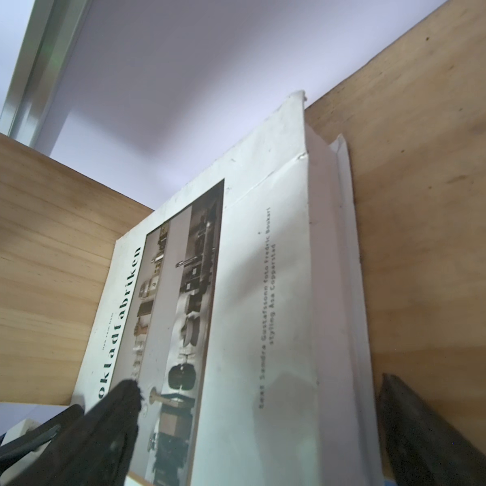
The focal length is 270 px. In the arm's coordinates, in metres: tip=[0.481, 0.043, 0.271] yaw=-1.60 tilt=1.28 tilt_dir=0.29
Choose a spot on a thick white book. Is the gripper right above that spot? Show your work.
Thick white book: at (231, 314)
Spot straight below the gripper: (261, 393)
Gap right in the picture ~ -0.014 m
Gap up in the picture ~ 0.032 m
Picture right, in the arm's axes = (cos(yaw), sin(yaw)) = (cos(-1.60), sin(-1.60)) = (-0.029, -1.000)
Picture up, in the arm's axes = (-sin(yaw), cos(yaw)) = (1.000, -0.029)
Move = gap right * picture right + gap up * picture up = -0.014 * (-0.029, -1.000) + 0.032 * (1.000, -0.029) = (0.032, 0.013) m
New position = tip + move = (0.481, 0.043) + (0.032, 0.013) = (0.513, 0.056) m
Length of the move = sqrt(0.032**2 + 0.013**2) = 0.035 m
Lined up (within 0.02 m)? 0.035 >= 0.02, so no
